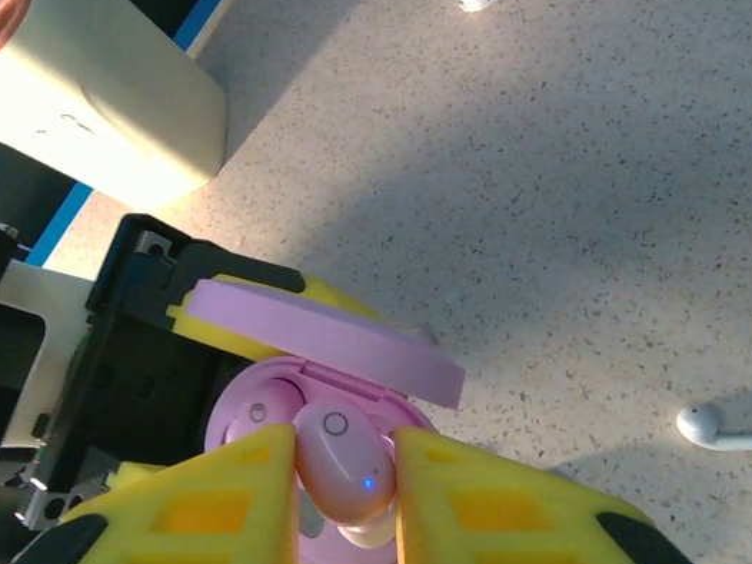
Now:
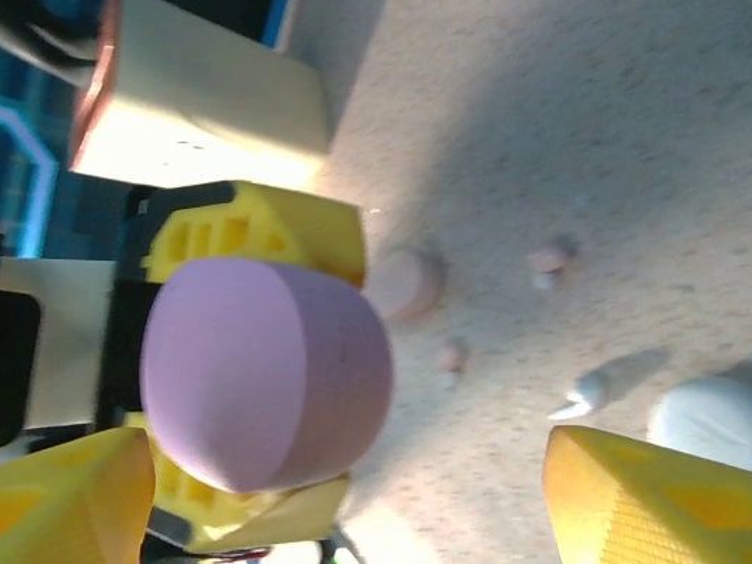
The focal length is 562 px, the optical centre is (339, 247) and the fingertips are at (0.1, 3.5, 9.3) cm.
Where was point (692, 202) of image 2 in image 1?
[542, 325]
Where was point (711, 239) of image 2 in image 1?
[550, 360]
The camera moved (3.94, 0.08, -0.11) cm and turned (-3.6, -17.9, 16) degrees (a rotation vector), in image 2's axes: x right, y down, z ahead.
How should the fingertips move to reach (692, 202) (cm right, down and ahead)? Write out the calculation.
In image 1: (542, 325)
Lens distortion: small
Without the rotation = (542, 325) rotated by (3.6, 17.9, -16) degrees = (783, 203)
Parallax in x = 783 − 692 = 91 px
Pixels from centre = 783 − 339 = 444 px
Depth = (focal length × move right − pixels from centre × move ahead) ÷ parallax = (562 × 3.94 − 444 × (-0.11)) ÷ 91 = (2214.28 − (-48.84)) ÷ 91 = 2263.12 ÷ 91 = 24.9 cm
Right of the camera ≈ 15.9 cm
Down from the camera ≈ -2.0 cm
Offset = (right, down, depth) − fingertips = (15.9, -2.0, 24.9) − (0.1, 3.5, 9.3) = (15.8, -5.5, 15.6) cm
Between the fingers? no
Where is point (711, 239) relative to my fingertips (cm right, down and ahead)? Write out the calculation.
In image 1: (550, 360)
Lens distortion: small
Without the rotation = (550, 360) rotated by (3.6, 17.9, -16) degrees = (805, 241)
Parallax in x = 805 − 711 = 94 px
Pixels from centre = 805 − 339 = 466 px
Depth = (focal length × move right − pixels from centre × move ahead) ÷ parallax = (562 × 3.94 − 466 × (-0.11)) ÷ 94 = (2214.28 − (-51.26)) ÷ 94 = 2265.54 ÷ 94 = 24.1 cm
Right of the camera ≈ 16.2 cm
Down from the camera ≈ -0.3 cm
Offset = (right, down, depth) − fingertips = (16.2, -0.3, 24.1) − (0.1, 3.5, 9.3) = (16.1, -3.8, 14.8) cm
Between the fingers? no
